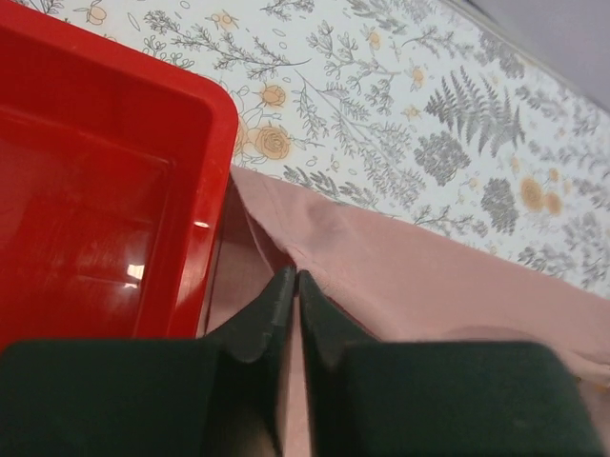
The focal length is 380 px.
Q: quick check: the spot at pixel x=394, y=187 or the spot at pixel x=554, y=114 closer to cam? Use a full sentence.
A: Checking the spot at pixel x=394, y=187 against the spot at pixel x=554, y=114, the one with less depth is the spot at pixel x=394, y=187.
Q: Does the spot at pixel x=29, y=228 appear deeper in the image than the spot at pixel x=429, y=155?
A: No.
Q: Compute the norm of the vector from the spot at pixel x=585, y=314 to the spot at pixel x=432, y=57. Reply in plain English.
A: Straight-line distance, the spot at pixel x=585, y=314 to the spot at pixel x=432, y=57: 33.5 cm.
